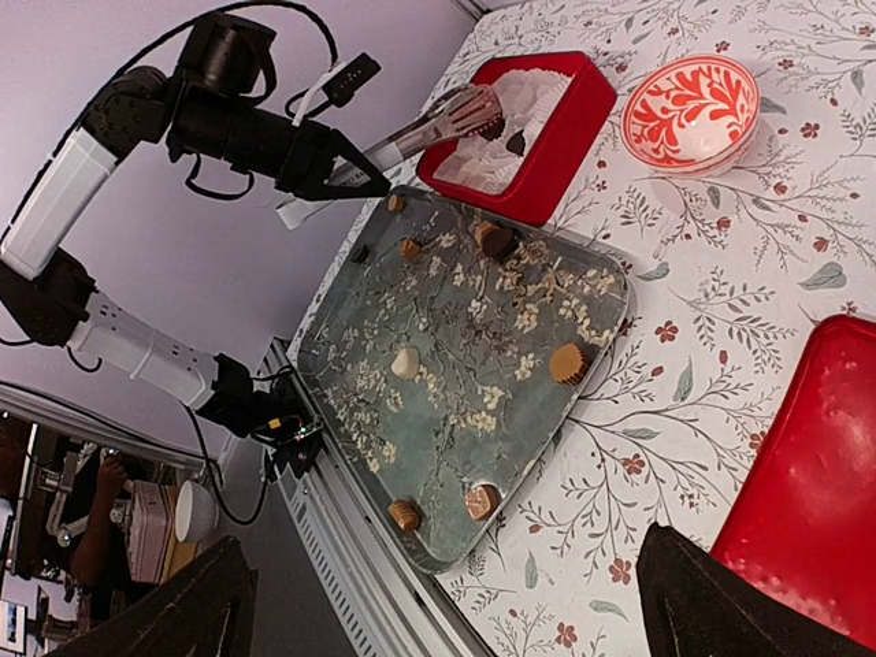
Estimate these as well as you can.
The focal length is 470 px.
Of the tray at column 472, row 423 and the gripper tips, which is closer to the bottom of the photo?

the gripper tips

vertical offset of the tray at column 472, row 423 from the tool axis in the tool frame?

down: 16.0 centimeters

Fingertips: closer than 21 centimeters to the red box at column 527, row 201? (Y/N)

N

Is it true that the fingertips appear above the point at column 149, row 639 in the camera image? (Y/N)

Y

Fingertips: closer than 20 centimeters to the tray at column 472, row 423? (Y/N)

N

